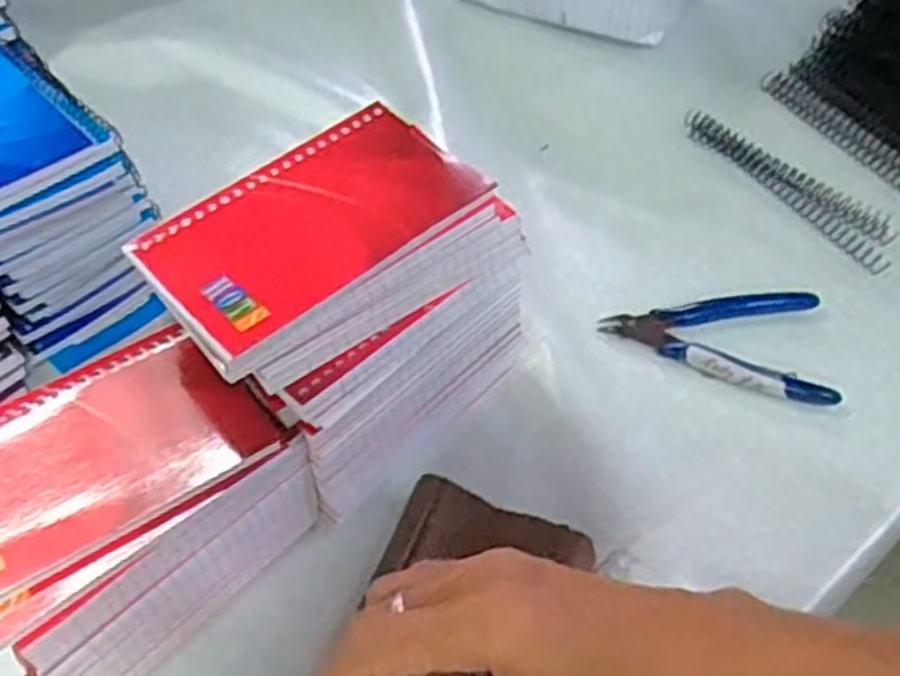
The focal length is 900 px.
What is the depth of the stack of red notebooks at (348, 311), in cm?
41.7
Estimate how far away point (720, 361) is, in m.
0.483
